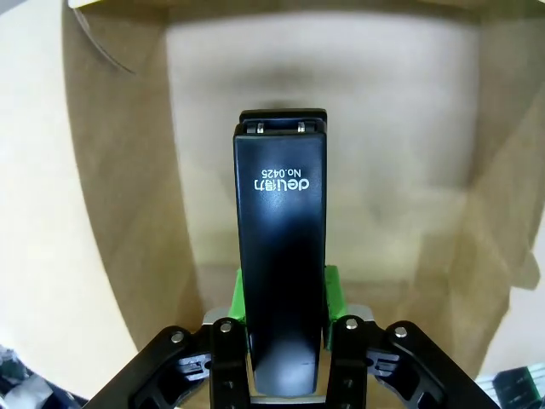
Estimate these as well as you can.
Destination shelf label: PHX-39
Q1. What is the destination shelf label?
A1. The destination shelf label is PHX-39.

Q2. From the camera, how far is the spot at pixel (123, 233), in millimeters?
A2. 137 mm

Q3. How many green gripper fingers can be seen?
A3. Two green gripper fingers can be seen.

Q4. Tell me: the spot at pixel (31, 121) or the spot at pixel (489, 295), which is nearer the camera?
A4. the spot at pixel (31, 121)

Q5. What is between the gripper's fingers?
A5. A black stapler

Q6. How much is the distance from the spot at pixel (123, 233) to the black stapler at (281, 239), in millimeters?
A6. 84 mm

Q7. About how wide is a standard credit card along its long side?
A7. About 8.6 centimetres

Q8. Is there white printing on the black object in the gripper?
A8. Yes, the black object has white printing on it.

